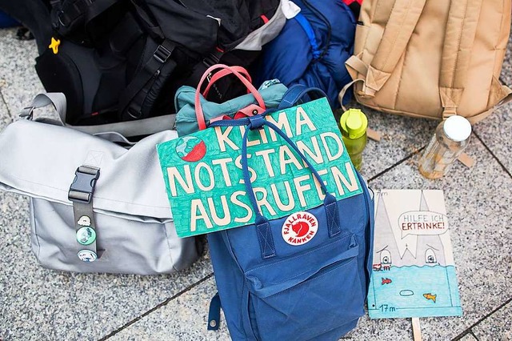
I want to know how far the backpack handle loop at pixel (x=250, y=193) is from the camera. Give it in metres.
About 1.36 m from the camera.

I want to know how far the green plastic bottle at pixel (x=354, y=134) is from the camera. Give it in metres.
About 1.55 m from the camera.

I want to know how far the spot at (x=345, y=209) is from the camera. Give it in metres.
About 1.41 m from the camera.

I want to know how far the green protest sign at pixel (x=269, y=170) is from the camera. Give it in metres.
About 1.40 m from the camera.

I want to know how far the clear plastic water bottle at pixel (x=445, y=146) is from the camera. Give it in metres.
About 1.62 m from the camera.

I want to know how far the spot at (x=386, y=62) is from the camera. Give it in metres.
About 1.58 m from the camera.

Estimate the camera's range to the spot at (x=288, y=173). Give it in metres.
I'd say 1.40 m.

